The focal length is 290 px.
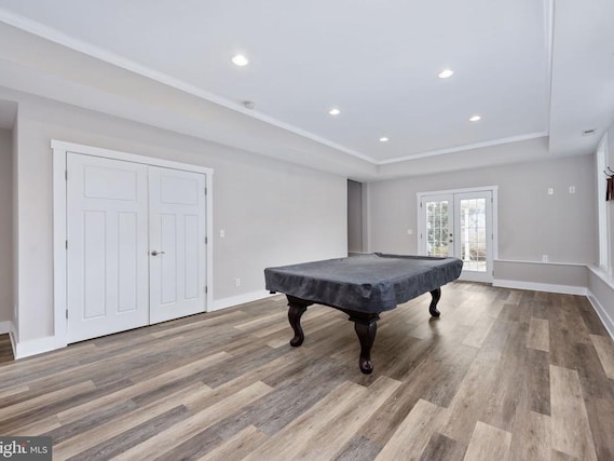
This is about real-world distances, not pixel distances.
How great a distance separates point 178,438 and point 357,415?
1.06 m

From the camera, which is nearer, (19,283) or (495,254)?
(19,283)

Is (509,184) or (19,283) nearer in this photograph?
(19,283)

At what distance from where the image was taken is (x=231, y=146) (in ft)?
14.9

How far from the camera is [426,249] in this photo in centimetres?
670

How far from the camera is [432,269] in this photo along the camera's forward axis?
2.93m

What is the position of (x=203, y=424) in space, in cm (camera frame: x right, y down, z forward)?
(-62, 118, 183)

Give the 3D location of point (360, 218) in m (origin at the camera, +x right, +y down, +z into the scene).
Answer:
(1.52, -0.33, 8.05)

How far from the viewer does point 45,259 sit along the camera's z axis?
10.1 ft

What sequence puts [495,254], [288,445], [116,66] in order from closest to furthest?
1. [288,445]
2. [116,66]
3. [495,254]

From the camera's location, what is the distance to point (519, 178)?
551cm

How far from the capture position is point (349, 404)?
1967 mm

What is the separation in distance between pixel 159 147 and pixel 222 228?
1382mm

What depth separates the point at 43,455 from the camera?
164cm

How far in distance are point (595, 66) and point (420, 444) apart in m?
3.08

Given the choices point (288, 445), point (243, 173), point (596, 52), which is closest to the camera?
point (288, 445)

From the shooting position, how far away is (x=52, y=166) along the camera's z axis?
309 centimetres

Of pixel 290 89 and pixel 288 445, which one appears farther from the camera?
pixel 290 89

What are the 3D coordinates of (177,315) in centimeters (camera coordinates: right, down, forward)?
(-171, 114, 402)

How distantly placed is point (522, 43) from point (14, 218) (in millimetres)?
5124

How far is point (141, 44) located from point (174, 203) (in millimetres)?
1882

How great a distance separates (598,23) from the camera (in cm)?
175

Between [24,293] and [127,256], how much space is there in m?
0.91
